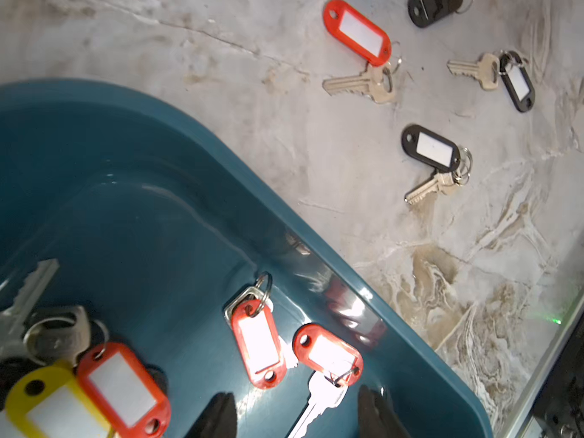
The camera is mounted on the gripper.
Query: If I exchange the positions of the yellow tag at (53, 413) and the red tag at (324, 353), which way does the yellow tag at (53, 413) travel in this photo, left or right? Return JSON.
Result: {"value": "right"}
Query: Suppose something hits the yellow tag at (53, 413) on the side next to the silver key at (327, 395). Does the yellow tag at (53, 413) move left or right in the image? Return JSON.
Result: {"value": "left"}
Query: If a waterline drawn on the image rose steadily from its bottom edge, which of the yellow tag at (53, 413) or the red-tagged key at (347, 24) would it reach last? Return JSON.
Result: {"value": "the red-tagged key"}
Query: Looking from the bottom of the picture upward, is the yellow tag at (53, 413) seen later than the red-tagged key at (347, 24)? Return JSON.
Result: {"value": "no"}
